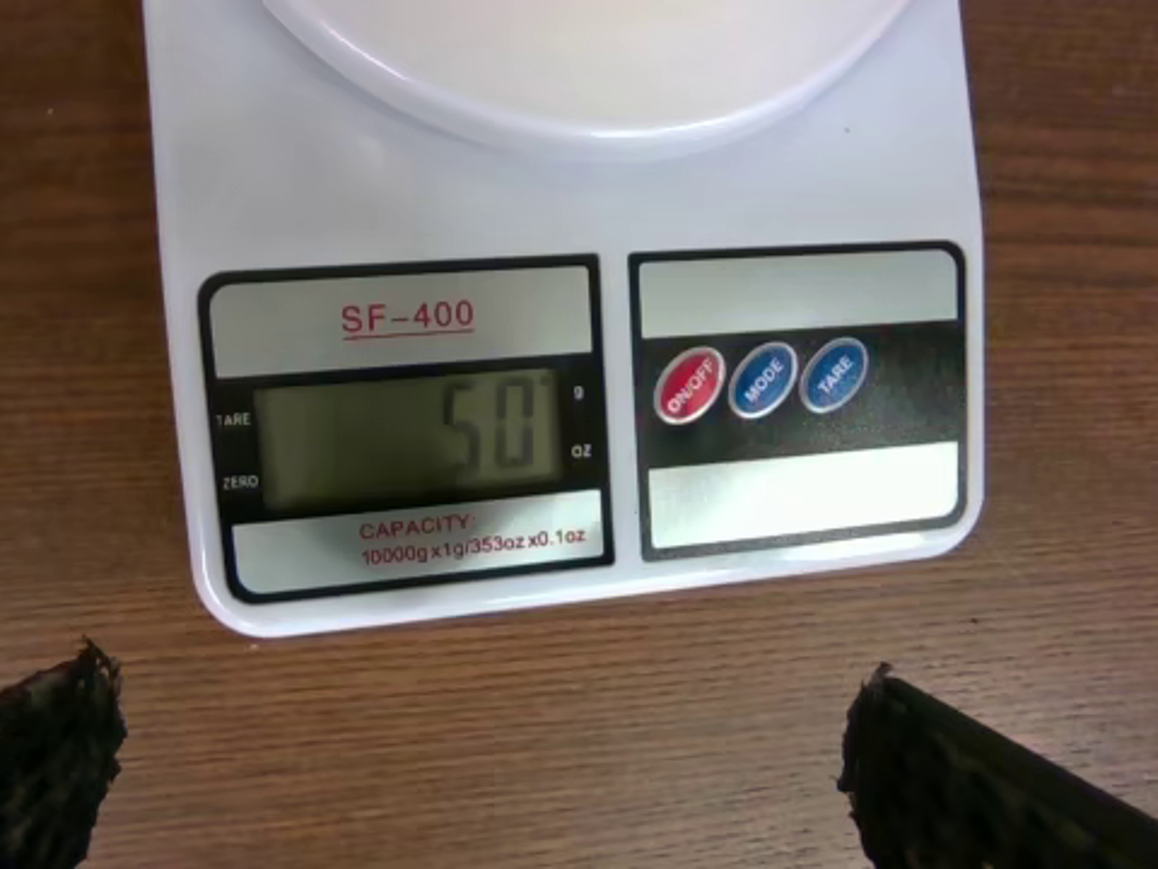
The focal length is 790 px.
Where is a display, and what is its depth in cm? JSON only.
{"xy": [428, 435], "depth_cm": 13.7}
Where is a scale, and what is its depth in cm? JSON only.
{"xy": [577, 322], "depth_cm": 14.0}
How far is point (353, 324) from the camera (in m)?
0.13
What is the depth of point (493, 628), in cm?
15.6
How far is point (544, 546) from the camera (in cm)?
14.2
